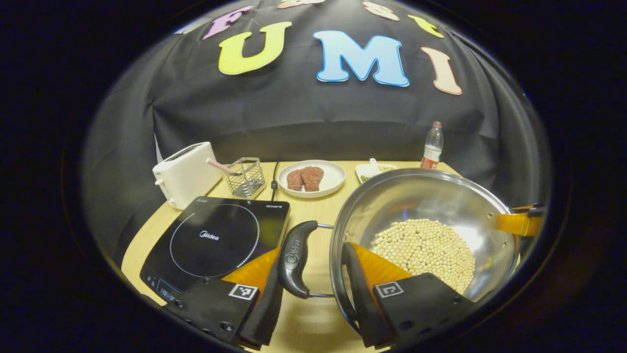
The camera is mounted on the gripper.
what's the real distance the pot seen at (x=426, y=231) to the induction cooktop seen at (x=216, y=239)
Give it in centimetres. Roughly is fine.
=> 37 centimeters
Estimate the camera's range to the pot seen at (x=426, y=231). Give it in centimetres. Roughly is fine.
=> 18 centimeters
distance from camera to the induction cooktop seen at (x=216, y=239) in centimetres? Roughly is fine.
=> 23 centimeters
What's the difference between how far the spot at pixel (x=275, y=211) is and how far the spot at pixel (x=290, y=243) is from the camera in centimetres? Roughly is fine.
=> 20 centimeters
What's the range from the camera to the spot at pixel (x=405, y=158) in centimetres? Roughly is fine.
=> 62 centimeters
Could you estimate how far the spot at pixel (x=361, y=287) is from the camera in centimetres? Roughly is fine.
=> 6 centimeters
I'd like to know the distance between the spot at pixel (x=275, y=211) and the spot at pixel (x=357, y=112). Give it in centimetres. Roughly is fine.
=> 50 centimeters
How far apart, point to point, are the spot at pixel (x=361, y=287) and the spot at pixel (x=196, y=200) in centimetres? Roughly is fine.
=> 45 centimeters
